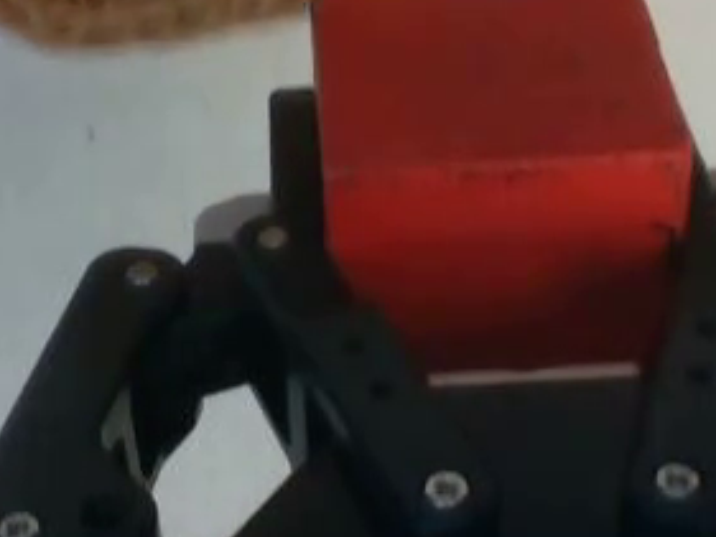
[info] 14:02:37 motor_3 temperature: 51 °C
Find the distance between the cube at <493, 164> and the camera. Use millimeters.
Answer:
It's about 173 mm away.
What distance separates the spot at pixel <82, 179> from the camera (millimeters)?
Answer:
Estimated at 473 mm.
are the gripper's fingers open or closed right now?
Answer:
they're partly open, with the red block sitting between them.
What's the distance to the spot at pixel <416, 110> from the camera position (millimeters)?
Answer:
About 181 mm from the camera.
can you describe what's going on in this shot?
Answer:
a black gripper with jointed fingers and metal screws has a red block between its fingers. behind it is a pale, whitish surface, and part of something tan and rough-looking shows at the top left.
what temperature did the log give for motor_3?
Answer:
the log gives 51 °C for motor_3.
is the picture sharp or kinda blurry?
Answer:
it's a bit soft and blurry overall, without much fine detail.
